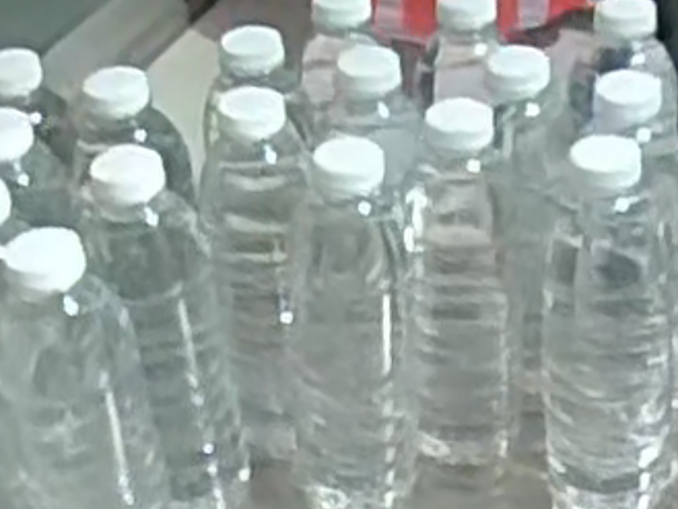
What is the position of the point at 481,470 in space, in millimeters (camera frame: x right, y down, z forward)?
(74, 113, 729)

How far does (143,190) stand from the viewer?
2.028 feet

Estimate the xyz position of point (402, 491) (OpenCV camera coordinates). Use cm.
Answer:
(3.3, 12.3, 72.9)

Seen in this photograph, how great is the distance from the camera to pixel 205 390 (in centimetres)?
70.8

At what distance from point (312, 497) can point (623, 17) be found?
29.3 centimetres

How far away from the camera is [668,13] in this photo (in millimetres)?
1082

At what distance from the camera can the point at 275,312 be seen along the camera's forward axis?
0.703 meters

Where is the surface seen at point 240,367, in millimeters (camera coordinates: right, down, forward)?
(-48, 56, 696)

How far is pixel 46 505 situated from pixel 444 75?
323 mm

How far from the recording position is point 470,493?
2.374ft

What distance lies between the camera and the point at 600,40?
0.716 meters

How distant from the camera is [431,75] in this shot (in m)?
0.798

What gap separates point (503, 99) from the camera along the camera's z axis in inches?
26.43

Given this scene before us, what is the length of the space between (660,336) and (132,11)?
697 mm

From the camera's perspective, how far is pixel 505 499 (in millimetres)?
718
